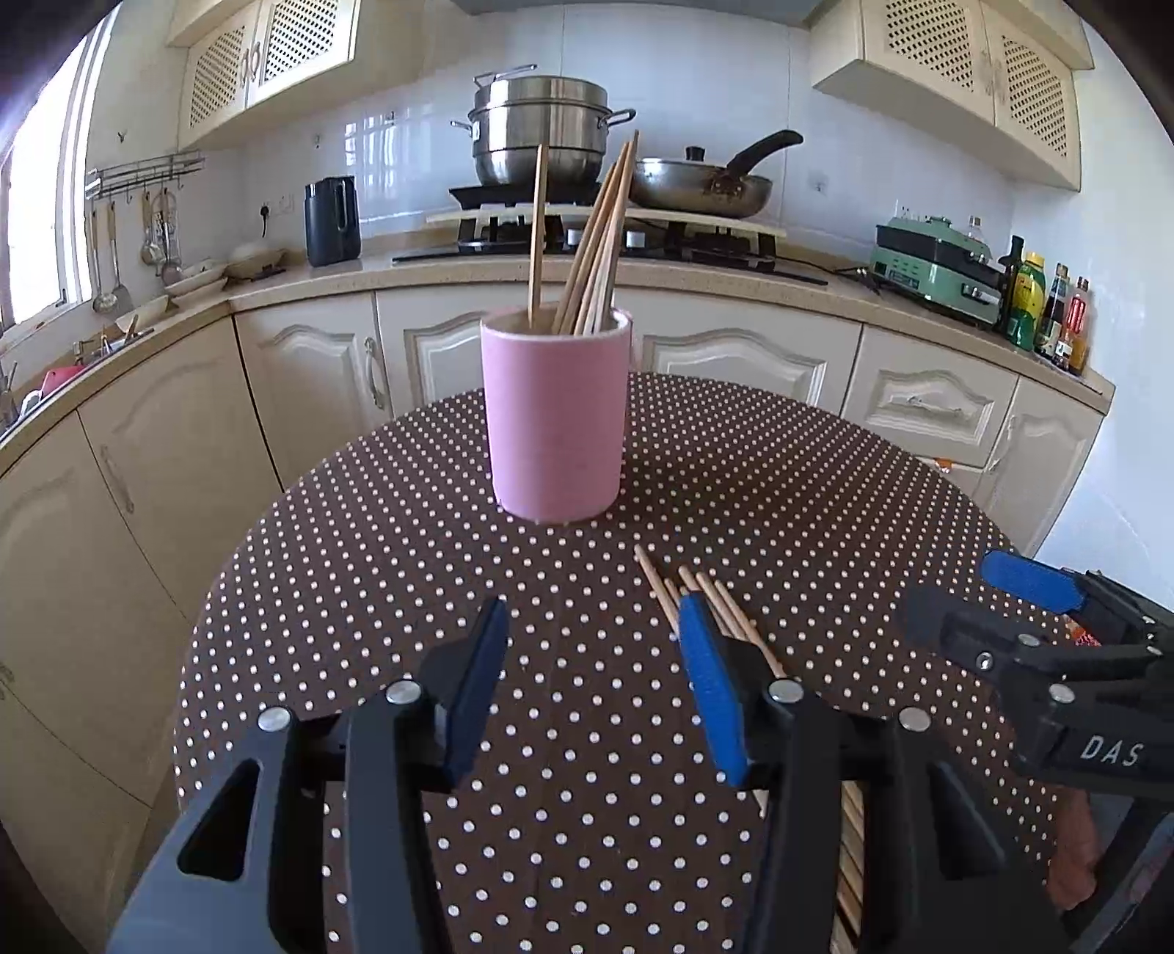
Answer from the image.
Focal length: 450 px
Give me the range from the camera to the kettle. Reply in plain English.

The scene depth at the kettle is 30.9 inches.

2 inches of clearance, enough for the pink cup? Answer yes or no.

no

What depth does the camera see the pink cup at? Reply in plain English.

The distance from the camera to the pink cup comes out to 8.6 inches.

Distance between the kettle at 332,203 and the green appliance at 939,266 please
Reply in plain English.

The estimated distance from the green appliance at 939,266 to the kettle at 332,203 is 53.2 inches.

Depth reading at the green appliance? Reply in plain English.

The range from the camera to the green appliance is 24.4 inches.

